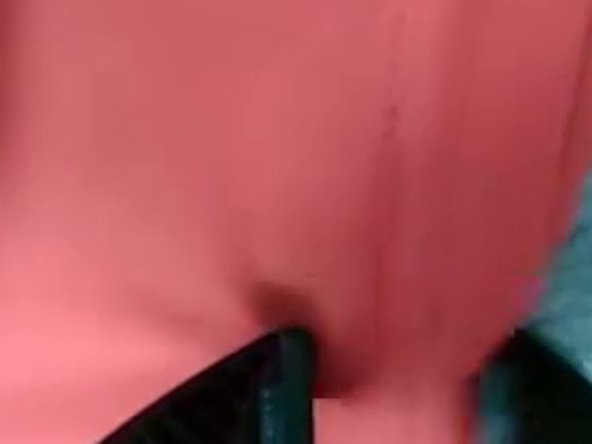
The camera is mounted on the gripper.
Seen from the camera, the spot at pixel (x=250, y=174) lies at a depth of eleven centimetres.
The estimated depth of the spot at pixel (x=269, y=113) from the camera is eleven centimetres.
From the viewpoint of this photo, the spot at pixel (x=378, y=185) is eleven centimetres away.
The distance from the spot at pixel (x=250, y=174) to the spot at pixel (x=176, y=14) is two centimetres.
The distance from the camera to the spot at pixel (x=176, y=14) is ten centimetres.
